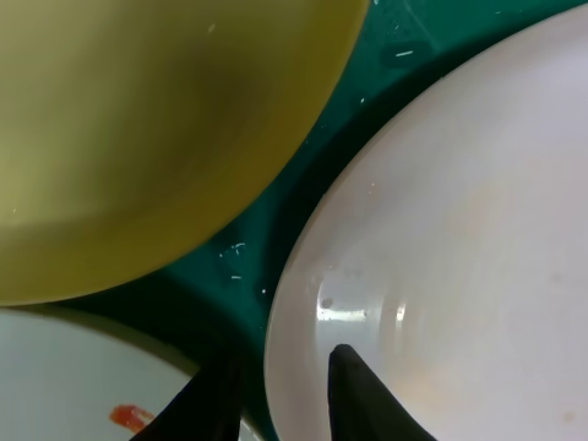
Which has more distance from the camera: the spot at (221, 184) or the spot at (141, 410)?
The spot at (141, 410).
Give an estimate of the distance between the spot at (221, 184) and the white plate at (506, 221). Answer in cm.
8.3 cm.
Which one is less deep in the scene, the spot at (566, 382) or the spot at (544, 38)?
The spot at (544, 38).
